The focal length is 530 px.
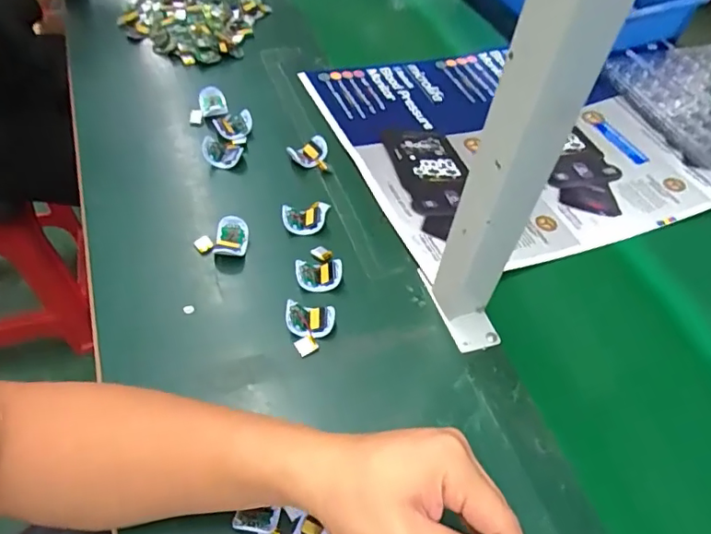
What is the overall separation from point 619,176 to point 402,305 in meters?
0.339

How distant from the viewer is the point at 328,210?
0.555 m

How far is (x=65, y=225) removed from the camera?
4.489ft

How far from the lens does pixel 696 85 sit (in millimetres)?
755

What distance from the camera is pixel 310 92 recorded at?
710 millimetres

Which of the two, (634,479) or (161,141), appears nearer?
(634,479)

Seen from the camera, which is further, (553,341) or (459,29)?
(459,29)

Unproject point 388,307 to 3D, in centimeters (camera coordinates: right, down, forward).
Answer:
(2.9, 3.9, 49.0)

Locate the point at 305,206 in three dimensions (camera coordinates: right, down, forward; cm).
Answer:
(-5.4, -6.2, 56.7)

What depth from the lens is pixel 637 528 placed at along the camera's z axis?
55.7 centimetres

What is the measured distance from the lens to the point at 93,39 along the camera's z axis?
0.799 metres

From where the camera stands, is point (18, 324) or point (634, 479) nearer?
point (634, 479)

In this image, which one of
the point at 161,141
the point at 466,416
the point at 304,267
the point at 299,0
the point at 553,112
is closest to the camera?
the point at 553,112

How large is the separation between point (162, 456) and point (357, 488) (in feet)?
0.425

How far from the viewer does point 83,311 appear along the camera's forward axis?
1.203 m

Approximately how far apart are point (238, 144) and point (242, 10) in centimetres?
30.4

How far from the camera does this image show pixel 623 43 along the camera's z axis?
79.2 centimetres

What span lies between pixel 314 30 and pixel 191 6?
32.0cm

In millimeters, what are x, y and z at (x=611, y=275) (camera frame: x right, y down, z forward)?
(268, 11, 574)

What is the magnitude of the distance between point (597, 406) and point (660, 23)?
551mm

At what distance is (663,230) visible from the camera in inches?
23.52

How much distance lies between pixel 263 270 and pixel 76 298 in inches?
34.04

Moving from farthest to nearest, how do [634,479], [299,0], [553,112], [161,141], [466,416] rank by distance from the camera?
1. [299,0]
2. [161,141]
3. [634,479]
4. [466,416]
5. [553,112]
